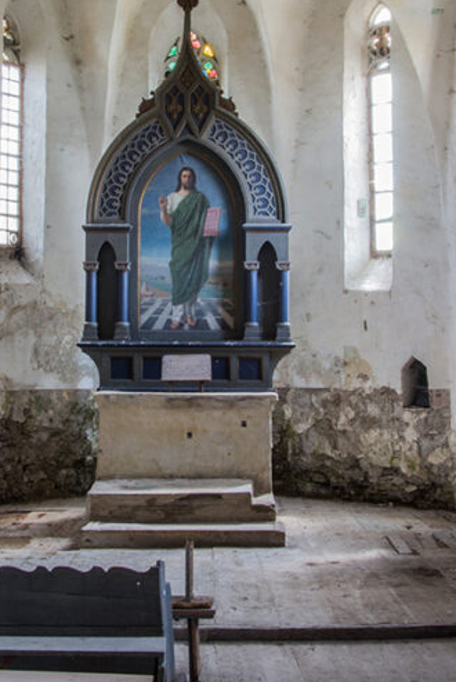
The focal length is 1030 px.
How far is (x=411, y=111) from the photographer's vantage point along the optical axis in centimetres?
1121

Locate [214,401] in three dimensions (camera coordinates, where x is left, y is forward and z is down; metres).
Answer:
(0.13, 9.44, 0.54)

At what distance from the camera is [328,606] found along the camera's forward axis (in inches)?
257

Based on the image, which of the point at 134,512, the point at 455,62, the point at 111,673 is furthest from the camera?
the point at 455,62

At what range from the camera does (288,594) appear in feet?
22.5

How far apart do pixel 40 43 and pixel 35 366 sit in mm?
3838

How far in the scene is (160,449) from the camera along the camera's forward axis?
953 cm

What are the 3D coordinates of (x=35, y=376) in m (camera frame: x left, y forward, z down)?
(2.19, 11.61, 0.40)

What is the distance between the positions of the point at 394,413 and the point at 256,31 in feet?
16.2

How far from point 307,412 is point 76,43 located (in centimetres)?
514

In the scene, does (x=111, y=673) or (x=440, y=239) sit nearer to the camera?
(x=111, y=673)

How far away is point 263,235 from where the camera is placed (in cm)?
987

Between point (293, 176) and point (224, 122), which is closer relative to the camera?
point (224, 122)

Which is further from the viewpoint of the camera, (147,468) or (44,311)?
(44,311)

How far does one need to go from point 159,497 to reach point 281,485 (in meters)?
3.30

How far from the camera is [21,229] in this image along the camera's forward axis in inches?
470

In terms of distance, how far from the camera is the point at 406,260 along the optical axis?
1125cm

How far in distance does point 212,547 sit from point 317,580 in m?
1.35

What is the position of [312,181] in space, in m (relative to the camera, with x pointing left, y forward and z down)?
(-0.99, 12.01, -1.87)

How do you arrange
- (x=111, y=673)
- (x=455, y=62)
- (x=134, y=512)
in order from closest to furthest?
(x=111, y=673) < (x=134, y=512) < (x=455, y=62)

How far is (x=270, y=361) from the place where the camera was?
9.69m

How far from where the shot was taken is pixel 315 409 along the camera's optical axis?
1176cm

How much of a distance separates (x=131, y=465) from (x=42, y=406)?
245cm
